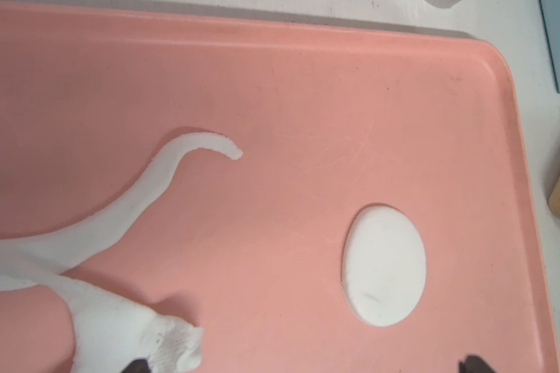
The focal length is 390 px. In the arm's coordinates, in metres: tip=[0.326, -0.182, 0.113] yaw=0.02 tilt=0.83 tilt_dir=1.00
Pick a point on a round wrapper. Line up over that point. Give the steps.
Round wrapper: at (385, 266)
Where the gripper would land: (168, 294)
Offset right in the picture ≈ 0.129 m
Offset up in the picture ≈ 0.004 m
Picture right, in the arm's axes = (cos(yaw), sin(yaw)) = (cos(0.02), sin(0.02)) = (1.000, 0.020)
Picture up, in the arm's axes = (-sin(yaw), cos(yaw)) = (-0.020, 1.000)
Move = offset right * picture right + offset up * picture up = 0.129 * (1.000, 0.020) + 0.004 * (-0.020, 1.000) = (0.129, 0.007) m
New position = tip + move = (0.326, -0.182) + (0.129, 0.007) = (0.455, -0.175) m
Length of the move = sqrt(0.129^2 + 0.007^2) = 0.129 m
Lined up already (within 0.02 m)? 0.129 >= 0.02, so no
